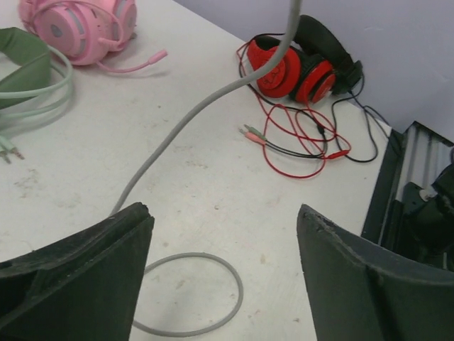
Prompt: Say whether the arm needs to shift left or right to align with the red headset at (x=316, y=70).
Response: right

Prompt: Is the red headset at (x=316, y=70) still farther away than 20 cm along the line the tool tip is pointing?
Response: yep

